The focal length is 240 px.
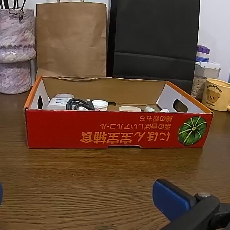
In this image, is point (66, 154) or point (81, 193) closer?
point (81, 193)

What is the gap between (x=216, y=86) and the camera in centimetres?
65.4

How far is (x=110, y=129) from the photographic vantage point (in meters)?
0.382

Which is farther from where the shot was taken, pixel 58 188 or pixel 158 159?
pixel 158 159

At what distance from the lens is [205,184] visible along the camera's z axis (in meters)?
0.332

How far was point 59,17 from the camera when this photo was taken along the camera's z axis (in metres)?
0.630

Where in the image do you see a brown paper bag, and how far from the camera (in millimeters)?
(71,38), 647 millimeters

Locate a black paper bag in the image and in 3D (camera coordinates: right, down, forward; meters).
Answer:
(155,36), at (0.119, -0.223, 0.640)

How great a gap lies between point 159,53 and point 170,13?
12.5cm

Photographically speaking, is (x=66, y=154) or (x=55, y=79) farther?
(x=55, y=79)

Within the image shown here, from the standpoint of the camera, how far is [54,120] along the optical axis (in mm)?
356

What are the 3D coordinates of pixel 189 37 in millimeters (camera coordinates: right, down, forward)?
(229, -229, 656)

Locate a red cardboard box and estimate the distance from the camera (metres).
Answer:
(115,130), 0.385 metres

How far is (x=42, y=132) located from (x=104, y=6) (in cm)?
46.0

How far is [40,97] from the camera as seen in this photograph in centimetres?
47.9

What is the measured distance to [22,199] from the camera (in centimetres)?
26.0

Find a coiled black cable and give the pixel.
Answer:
(76, 104)

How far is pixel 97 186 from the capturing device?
305 mm

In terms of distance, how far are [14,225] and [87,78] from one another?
1.363 ft

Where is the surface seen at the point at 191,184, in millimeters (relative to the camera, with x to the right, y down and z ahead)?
(115, 101, 328)

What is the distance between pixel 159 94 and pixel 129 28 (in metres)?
0.199
